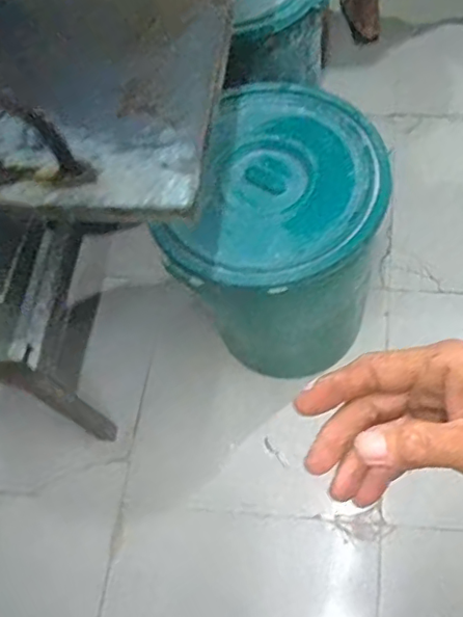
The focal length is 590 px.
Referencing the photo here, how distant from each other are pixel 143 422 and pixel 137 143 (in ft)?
2.626

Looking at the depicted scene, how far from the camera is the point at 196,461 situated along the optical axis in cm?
136.1

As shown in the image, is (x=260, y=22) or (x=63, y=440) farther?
(x=63, y=440)

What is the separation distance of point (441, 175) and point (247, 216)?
0.848 m

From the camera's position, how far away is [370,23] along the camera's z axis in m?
1.861

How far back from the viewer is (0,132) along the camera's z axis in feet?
2.558

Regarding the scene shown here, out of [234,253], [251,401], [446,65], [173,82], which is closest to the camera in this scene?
[173,82]

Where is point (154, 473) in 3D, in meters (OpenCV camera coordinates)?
(-0.176, 0.381, 1.364)

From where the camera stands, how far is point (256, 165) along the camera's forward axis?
107.4 cm

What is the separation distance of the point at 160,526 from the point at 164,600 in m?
0.158

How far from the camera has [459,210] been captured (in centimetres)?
161.3

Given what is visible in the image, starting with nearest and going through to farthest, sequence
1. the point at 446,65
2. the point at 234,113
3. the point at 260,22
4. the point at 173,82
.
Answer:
the point at 173,82 < the point at 234,113 < the point at 260,22 < the point at 446,65

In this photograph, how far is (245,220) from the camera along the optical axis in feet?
3.347

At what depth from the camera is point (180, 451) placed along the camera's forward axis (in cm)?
136.8

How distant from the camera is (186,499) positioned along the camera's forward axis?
1.342 meters

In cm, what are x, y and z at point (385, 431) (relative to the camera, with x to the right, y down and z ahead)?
(7.3, 5.9, 27.0)

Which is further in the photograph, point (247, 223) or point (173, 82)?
point (247, 223)

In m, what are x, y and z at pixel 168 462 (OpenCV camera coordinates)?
(-0.143, 0.359, 1.368)

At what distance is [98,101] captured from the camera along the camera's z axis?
0.789m

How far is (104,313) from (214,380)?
0.321m

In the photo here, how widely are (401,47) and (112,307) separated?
1.242m

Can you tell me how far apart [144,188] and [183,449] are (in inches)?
31.68

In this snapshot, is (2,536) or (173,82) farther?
(2,536)
